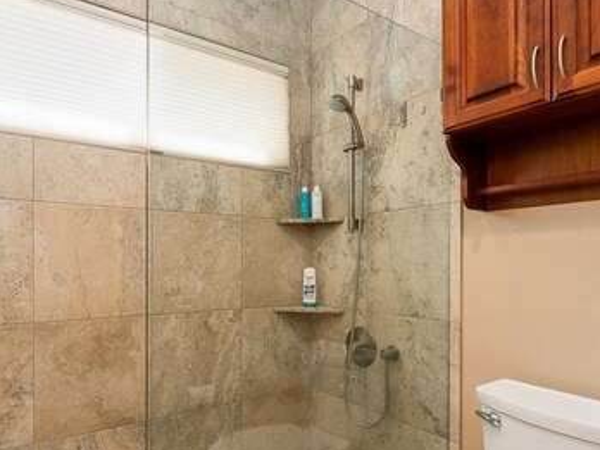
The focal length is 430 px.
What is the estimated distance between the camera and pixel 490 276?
1613mm

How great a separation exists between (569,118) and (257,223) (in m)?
1.00

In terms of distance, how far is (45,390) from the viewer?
4.99 ft

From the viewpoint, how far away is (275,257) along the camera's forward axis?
63.9 inches

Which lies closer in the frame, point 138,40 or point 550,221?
point 550,221

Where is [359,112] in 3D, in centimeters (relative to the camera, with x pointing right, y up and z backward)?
(21, 42, -179)

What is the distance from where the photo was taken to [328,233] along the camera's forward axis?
172 centimetres

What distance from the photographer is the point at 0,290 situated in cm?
147

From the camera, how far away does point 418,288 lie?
1.73 meters

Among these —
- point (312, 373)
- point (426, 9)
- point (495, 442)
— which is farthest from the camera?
point (426, 9)

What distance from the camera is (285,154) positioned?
1.72m

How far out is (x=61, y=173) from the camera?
1.65 metres

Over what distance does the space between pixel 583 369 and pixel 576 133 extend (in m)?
0.70

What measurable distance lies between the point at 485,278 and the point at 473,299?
89mm

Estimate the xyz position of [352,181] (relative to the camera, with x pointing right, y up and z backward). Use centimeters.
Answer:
(19, 16, -177)

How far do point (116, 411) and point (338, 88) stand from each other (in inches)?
63.4

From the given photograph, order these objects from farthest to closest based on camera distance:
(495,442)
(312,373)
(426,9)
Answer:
(426,9) > (312,373) > (495,442)

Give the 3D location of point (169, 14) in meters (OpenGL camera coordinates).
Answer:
(-0.45, 0.70, -1.51)

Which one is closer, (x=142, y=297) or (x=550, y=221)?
(x=550, y=221)

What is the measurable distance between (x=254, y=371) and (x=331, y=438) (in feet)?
1.31

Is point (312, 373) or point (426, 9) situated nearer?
point (312, 373)

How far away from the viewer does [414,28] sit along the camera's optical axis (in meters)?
1.92

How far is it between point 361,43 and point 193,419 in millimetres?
1545
